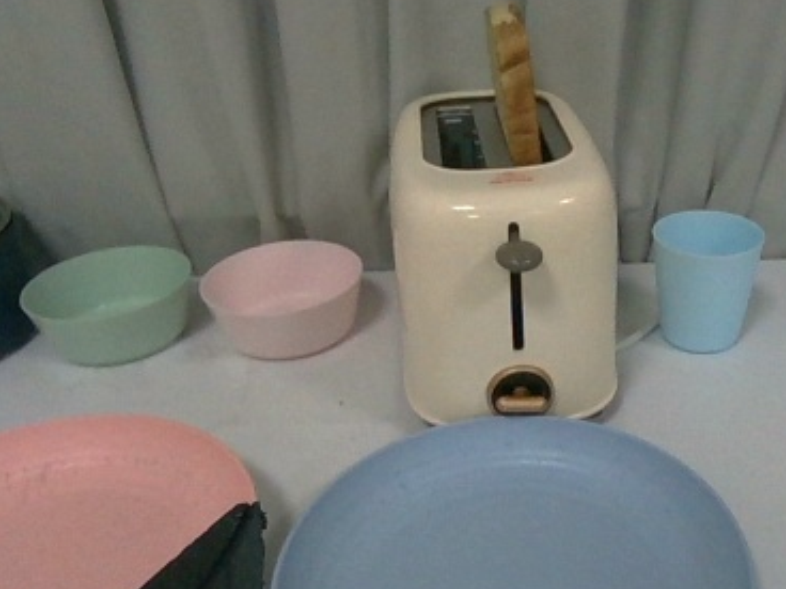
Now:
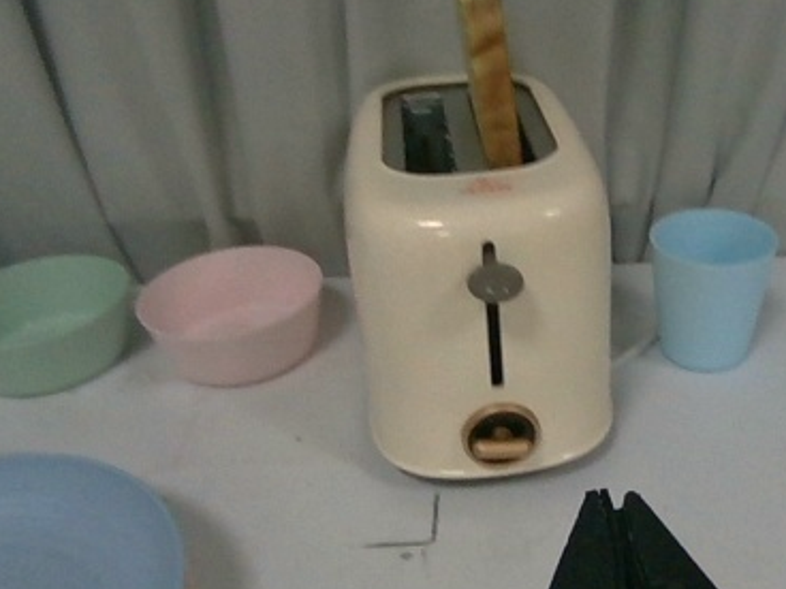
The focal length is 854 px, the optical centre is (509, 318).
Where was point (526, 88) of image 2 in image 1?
[545, 102]
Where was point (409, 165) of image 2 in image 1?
[444, 162]
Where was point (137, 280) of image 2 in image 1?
[194, 272]
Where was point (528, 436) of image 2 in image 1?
[544, 394]
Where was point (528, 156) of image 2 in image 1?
[547, 156]
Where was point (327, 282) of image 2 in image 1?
[365, 275]
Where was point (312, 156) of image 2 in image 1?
[355, 160]
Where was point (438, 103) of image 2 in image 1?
[469, 113]
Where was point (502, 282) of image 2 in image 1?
[525, 256]
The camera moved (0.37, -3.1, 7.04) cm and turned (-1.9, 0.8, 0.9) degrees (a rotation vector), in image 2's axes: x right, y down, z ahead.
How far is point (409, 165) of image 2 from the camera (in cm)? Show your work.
Match in image 1: (444, 162)
Lens distortion: small
Corrected for the turn = (444, 162) rotated by (1.9, -0.8, -0.9) degrees = (429, 133)
Disparity in y = 133 - 165 = -32 px
Pixels from centre = 133 - 318 = -185 px
Depth = (focal length * move down - pixels from centre * move ahead) / disparity = (854 * (-3.1) - (-185) * 7.04) / (-32) = (-2647.4 - (-1302.4)) / (-32) = -1345 / (-32) = 42.0 cm
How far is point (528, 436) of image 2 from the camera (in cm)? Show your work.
Match in image 1: (544, 394)
Lens distortion: small
Corrected for the turn = (544, 394) rotated by (1.9, -0.8, -0.9) degrees = (533, 365)
Disparity in y = 365 - 436 = -71 px
Pixels from centre = 365 - 318 = 47 px
Depth = (focal length * move down - pixels from centre * move ahead) / disparity = (854 * (-3.1) - 47 * 7.04) / (-71) = (-2647.4 - 330.88) / (-71) = -2978.28 / (-71) = 41.9 cm
